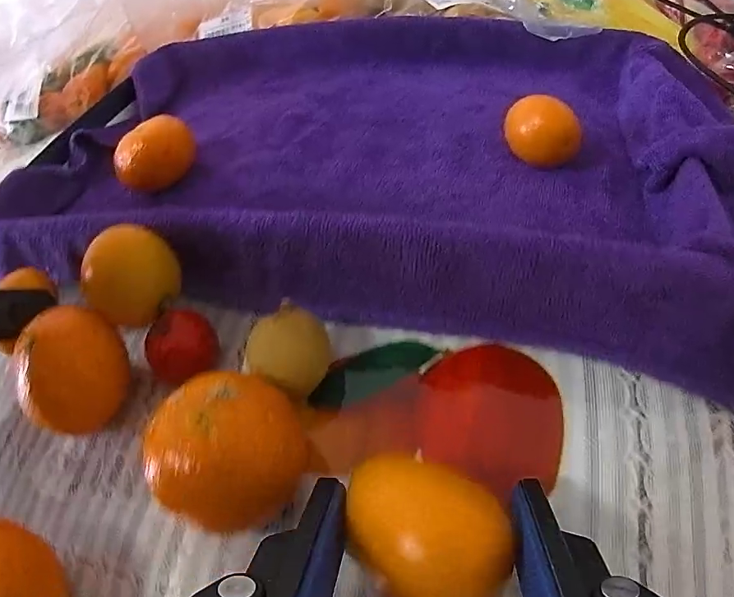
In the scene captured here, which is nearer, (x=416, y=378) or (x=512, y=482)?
(x=512, y=482)

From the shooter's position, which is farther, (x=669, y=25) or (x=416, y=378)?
(x=669, y=25)

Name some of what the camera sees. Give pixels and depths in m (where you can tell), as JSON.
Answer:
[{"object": "towel", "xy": [402, 217]}, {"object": "yellow-green fruit", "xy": [287, 349], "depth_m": 0.139}, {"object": "small oval orange fruit", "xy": [431, 538], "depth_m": 0.091}, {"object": "small red fruit", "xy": [182, 344], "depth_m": 0.150}]

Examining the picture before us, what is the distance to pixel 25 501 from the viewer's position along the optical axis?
0.139 metres

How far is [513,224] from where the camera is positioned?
7.21 inches

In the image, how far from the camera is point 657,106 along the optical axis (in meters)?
0.182

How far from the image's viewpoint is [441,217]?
0.191 m

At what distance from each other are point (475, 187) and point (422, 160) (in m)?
0.031

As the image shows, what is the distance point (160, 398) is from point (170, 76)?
26.1 cm

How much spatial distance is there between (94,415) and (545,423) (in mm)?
137

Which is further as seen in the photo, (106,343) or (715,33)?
(715,33)

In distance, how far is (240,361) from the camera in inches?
6.41

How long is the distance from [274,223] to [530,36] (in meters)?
0.208

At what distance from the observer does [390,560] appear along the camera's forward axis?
0.092m

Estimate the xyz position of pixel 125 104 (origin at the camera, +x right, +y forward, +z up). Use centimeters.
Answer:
(-16.9, 30.6, 13.8)

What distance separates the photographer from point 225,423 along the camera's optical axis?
111mm

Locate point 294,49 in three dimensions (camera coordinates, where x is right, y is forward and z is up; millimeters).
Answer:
(-51, 307, 166)

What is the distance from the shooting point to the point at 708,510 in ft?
0.339
